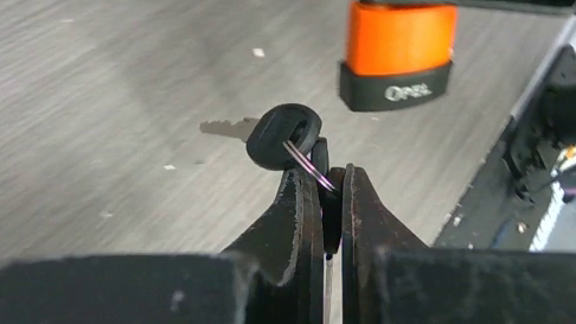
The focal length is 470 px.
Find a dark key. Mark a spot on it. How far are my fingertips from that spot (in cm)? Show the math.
Where the fingertips would meet: pixel (330, 174), depth ≈ 14.9 cm
Dark key: pixel (290, 121), depth ≈ 14.2 cm
Ahead = object depth - fingertip depth = 14.2 - 14.9 = -0.7 cm
Right of the fingertips ≈ -1.2 cm
Down from the fingertips ≈ -1.7 cm
Distance = √(ahead² + right² + down²) = √((-0.7)² + (-1.2)² + (-1.7)²) = 2.2 cm
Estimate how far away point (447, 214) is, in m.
0.36
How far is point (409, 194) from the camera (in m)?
0.34
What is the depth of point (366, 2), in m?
0.16
